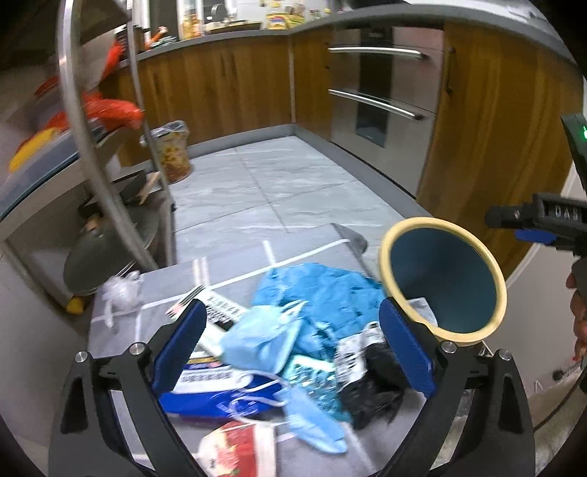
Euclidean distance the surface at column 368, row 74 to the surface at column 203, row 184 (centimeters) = 90.7
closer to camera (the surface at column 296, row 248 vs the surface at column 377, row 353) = surface at column 377, row 353
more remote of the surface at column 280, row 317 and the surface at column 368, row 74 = surface at column 368, row 74
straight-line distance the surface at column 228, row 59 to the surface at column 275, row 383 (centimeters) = 147.6
